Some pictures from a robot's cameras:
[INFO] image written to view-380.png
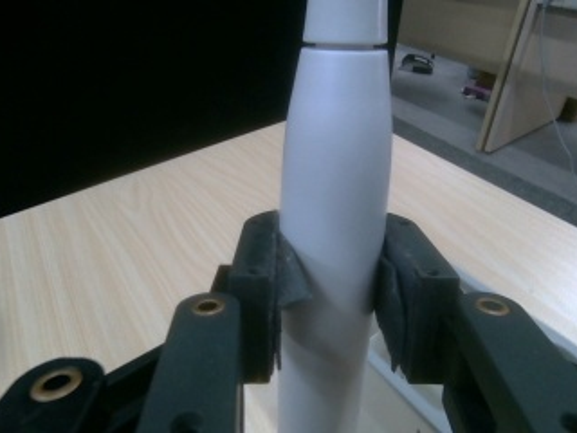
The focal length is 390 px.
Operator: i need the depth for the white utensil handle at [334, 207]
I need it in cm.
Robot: 8.4
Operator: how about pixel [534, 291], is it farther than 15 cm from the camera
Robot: yes
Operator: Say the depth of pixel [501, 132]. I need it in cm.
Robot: 172.6
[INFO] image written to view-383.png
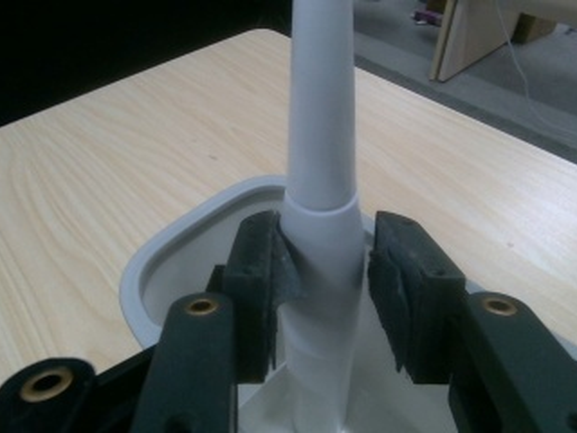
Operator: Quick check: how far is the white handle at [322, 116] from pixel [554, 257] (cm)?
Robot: 25.0
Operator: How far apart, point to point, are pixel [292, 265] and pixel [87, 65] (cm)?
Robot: 70.7
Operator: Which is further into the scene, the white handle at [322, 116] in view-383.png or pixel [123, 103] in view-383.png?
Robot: pixel [123, 103] in view-383.png
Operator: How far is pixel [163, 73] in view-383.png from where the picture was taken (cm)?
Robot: 42.9
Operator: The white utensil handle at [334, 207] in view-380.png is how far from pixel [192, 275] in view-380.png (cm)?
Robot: 30.1
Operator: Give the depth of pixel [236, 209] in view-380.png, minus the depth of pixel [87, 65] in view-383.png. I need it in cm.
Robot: -22.1
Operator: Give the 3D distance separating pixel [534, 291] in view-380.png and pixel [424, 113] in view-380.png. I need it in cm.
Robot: 193.7
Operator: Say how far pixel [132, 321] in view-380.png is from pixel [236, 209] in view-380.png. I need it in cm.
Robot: 15.9
